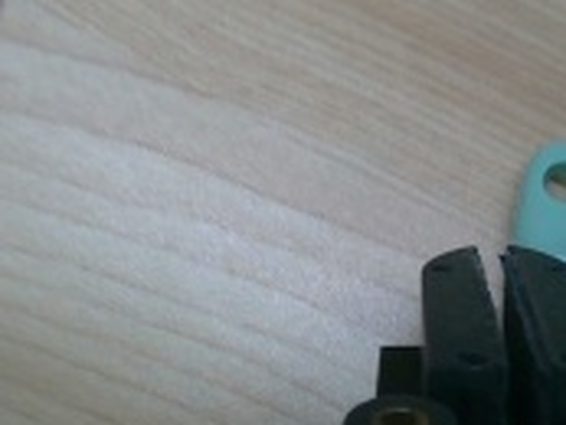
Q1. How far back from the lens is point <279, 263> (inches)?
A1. Maybe 5.0 inches.

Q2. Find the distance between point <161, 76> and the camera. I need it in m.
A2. Looks like 0.144 meters.

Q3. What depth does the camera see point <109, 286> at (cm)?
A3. Around 13.1 centimeters.

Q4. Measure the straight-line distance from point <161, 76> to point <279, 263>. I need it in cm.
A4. ~4.4 centimeters

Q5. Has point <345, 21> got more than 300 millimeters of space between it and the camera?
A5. no

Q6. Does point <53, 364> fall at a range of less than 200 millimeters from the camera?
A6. yes

